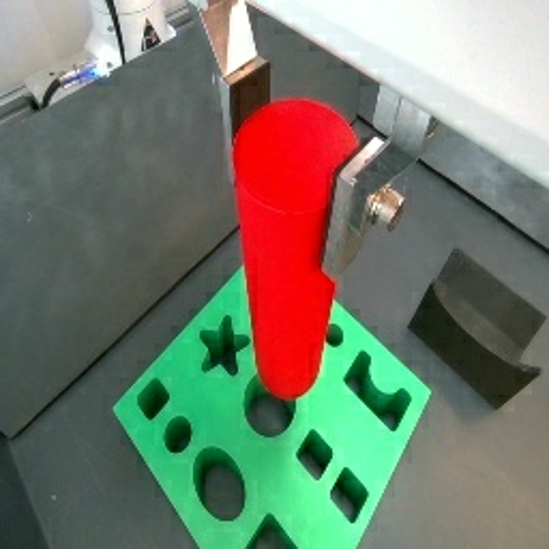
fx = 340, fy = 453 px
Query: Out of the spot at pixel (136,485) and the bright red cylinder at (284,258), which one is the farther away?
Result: Comparing the bright red cylinder at (284,258) and the spot at pixel (136,485), the more distant object is the spot at pixel (136,485).
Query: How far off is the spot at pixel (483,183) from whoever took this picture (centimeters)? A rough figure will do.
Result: Along the camera's viewing axis, the spot at pixel (483,183) is 55 centimeters out.
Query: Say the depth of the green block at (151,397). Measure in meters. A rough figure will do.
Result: The camera is separated from the green block at (151,397) by 0.36 meters.
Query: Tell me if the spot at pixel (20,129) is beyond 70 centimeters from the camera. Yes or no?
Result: no
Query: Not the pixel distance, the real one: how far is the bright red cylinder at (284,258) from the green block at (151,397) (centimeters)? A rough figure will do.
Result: The actual distance between the bright red cylinder at (284,258) and the green block at (151,397) is close to 27 centimeters.
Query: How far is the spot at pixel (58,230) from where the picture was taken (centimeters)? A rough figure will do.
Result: From where the picture was taken, the spot at pixel (58,230) is about 37 centimeters away.
